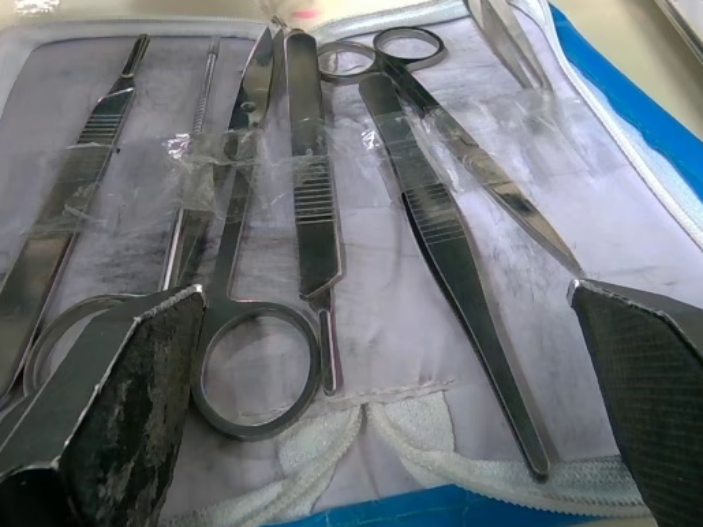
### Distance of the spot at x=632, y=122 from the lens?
13.9 centimetres

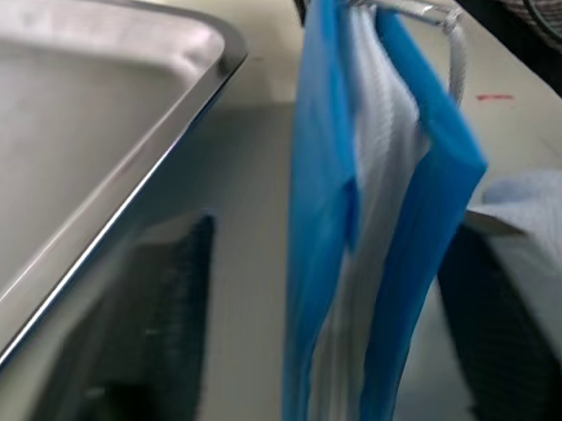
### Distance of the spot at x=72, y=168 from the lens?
19.3 centimetres

